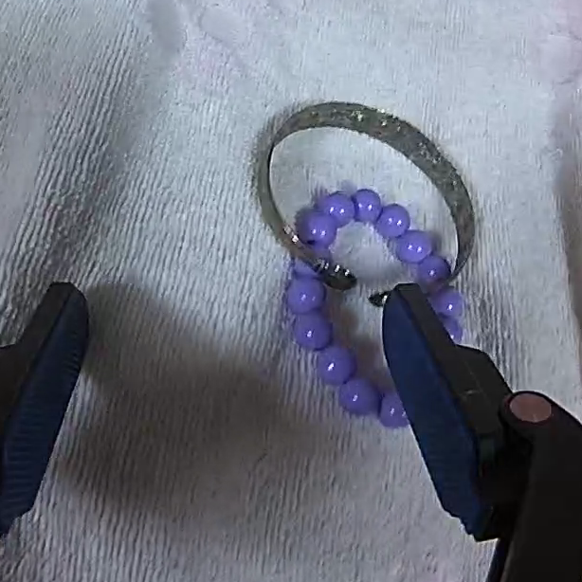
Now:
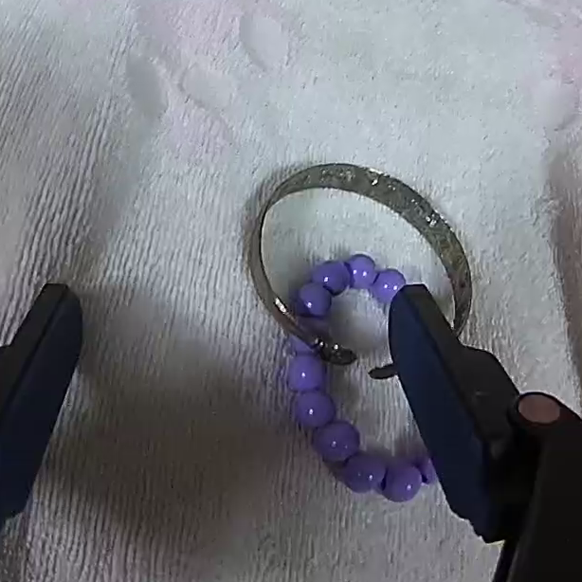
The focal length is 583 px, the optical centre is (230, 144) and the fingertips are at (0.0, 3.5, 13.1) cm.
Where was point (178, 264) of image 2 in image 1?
[190, 186]
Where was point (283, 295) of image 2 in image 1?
[290, 222]
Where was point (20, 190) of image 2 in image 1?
[41, 113]
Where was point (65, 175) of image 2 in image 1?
[85, 99]
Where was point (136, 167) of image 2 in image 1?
[154, 95]
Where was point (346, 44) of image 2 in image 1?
out of view
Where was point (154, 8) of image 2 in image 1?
out of view
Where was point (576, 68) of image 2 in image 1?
out of view
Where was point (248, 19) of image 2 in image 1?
out of view
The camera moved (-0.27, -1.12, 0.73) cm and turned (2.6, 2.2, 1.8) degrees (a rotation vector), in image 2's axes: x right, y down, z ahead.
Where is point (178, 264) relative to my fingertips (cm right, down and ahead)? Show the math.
Match in image 1: (190, 186)
Lens distortion: small
Corrected for the turn = (190, 186) rotated by (-2.6, -2.2, -1.8) degrees = (169, 214)
Disparity in y = 214 − 264 = -50 px
Pixels from centre = 214 − 144 = 70 px
Depth = (focal length × move down − pixels from centre × move ahead) ÷ disparity = (583 × (-1.12) − 70 × 0.73) ÷ (-50) = (-652.96 − 51.1) ÷ (-50) = -704.06 ÷ (-50) = 14.1 cm
Right of the camera = (x − centre x) × depth ÷ focal length = (178 − 230) × 14.1 ÷ 583 = -1.3 cm
Down from the camera = (y − centre y) × depth ÷ focal length = (264 − 144) × 14.1 ÷ 583 = 2.9 cm
Offset = (right, down, depth) − fingertips = (-1.3, 2.9, 14.1) − (0.0, 3.5, 13.1) = (-1.3, -0.6, 1.0) cm
Would closing now pinch that exact spot? maybe
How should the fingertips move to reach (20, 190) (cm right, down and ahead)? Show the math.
Match in image 1: (41, 113)
Lens distortion: too large to triangulate
Depth ≈ 13.7 cm
Right of the camera ≈ -5.2 cm
Down from the camera ≈ 1.1 cm
Offset = (right, down, depth) − fingertips = (-5.2, 1.1, 13.7) − (0.0, 3.5, 13.1) = (-5.2, -2.4, 0.6) cm
Would closing now pinch that exact spot? no
